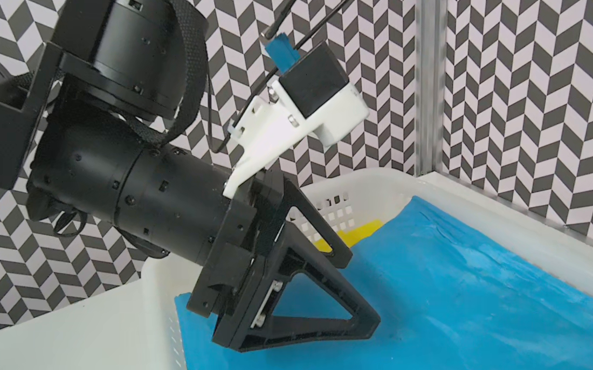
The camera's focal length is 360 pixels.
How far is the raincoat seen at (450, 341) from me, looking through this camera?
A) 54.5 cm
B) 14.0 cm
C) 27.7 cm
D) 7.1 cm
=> C
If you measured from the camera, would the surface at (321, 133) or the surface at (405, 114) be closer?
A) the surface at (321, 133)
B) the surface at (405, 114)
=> A
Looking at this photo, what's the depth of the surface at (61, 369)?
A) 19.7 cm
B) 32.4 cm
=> B
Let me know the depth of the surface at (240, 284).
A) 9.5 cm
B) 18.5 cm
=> B
